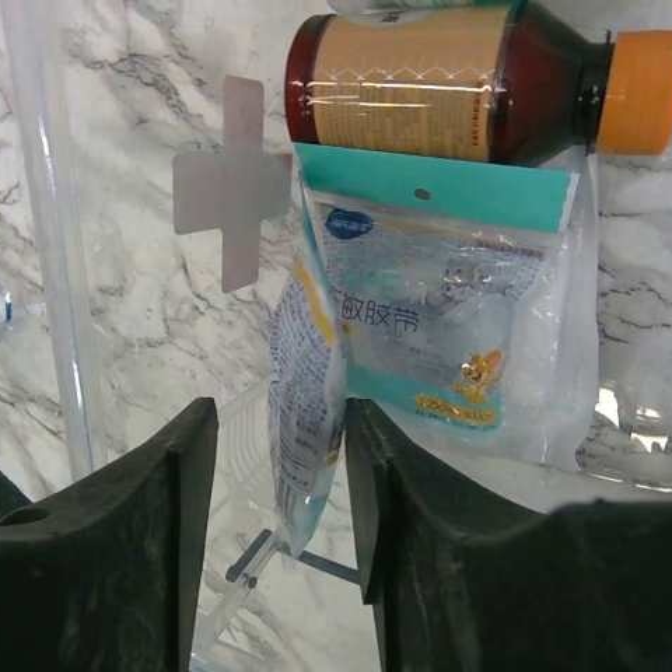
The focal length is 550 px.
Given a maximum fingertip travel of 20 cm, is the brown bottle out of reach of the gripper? No
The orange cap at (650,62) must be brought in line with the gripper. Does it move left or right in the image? left
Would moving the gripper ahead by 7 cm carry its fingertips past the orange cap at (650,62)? Yes
